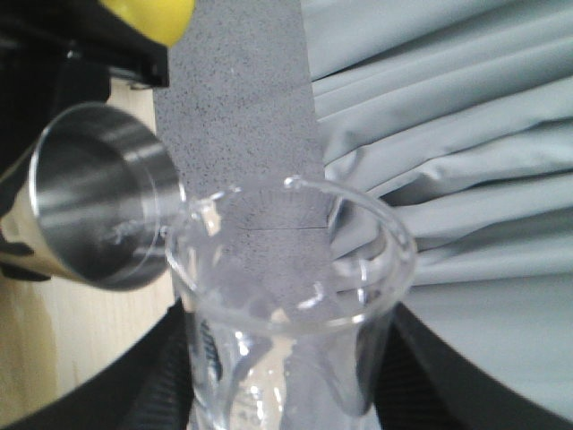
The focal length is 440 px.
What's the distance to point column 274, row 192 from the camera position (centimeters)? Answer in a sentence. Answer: From the viewpoint of this photo, point column 274, row 192 is 10.7 cm away.
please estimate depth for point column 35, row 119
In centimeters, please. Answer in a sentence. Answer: The distance from the camera to point column 35, row 119 is 13.6 cm.
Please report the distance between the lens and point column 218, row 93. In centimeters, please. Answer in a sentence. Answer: The z-distance from the camera to point column 218, row 93 is 40.3 cm.
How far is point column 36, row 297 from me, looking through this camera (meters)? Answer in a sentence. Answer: In this image, the depth of point column 36, row 297 is roughly 0.206 m.
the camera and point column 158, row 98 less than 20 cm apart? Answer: No
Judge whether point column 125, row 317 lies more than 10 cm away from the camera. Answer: Yes
